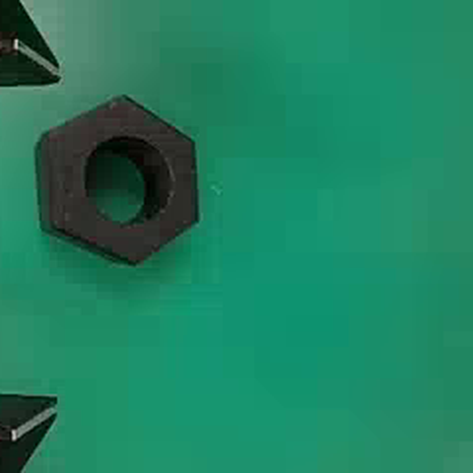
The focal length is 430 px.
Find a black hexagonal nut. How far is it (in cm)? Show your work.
Position in the image: (121, 129)
Endpoints: (112, 99), (122, 261)
Size in pixels = √((122 - 112)² + (261 - 99)²) = 162 px
Real size ≈ 9.1 cm
Distance = focal length · real size / size in pixels = 430 · 9.1 / 162 = 24.2 cm
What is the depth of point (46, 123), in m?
0.266
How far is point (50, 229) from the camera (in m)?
0.236
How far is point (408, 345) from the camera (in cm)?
45.9
